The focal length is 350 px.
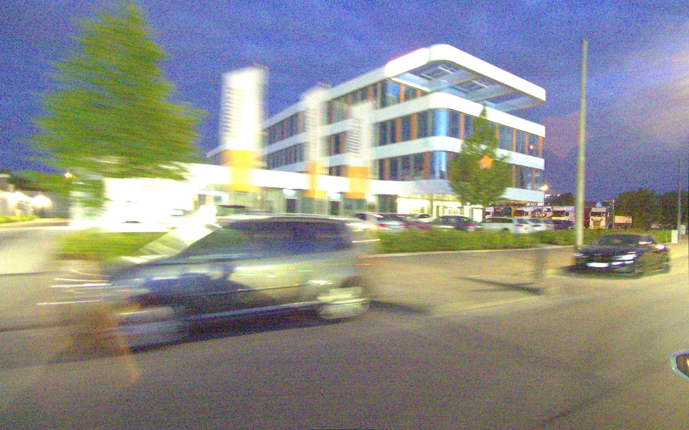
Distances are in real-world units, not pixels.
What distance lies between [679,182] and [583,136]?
50709mm

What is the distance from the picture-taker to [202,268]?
445 centimetres

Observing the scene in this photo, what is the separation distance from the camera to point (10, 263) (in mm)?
9540

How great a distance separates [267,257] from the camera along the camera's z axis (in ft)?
16.0

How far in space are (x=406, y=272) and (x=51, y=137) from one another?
41.3ft

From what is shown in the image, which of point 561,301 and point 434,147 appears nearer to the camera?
point 561,301

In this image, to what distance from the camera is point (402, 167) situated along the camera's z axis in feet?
108

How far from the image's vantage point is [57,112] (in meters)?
11.1

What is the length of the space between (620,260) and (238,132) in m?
13.0

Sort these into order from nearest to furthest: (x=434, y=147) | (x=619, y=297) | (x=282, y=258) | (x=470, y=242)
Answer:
(x=282, y=258), (x=619, y=297), (x=470, y=242), (x=434, y=147)

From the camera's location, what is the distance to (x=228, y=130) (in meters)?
12.3

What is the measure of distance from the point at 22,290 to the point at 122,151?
5224 millimetres

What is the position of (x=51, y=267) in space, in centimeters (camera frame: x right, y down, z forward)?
(-784, 128, 937)

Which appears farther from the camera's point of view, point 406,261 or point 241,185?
point 406,261

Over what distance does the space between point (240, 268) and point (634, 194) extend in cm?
6498

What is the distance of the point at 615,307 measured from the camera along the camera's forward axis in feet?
22.9

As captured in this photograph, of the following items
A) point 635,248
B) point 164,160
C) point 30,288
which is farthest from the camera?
point 164,160

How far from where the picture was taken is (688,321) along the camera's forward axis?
5.88 m

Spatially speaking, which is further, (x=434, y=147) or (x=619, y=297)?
(x=434, y=147)

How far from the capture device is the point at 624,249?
37.3 ft

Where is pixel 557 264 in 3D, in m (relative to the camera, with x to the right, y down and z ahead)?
(8.35, 1.78, 14.02)

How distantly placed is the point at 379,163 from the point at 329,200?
753cm

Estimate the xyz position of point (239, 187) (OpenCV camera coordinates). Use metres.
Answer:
(-3.68, -0.98, 12.03)
